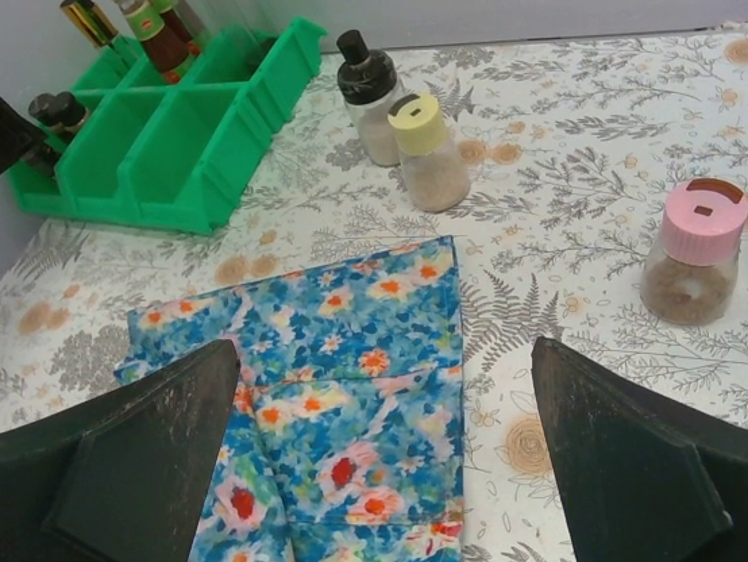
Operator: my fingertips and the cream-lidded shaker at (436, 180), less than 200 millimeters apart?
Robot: nope
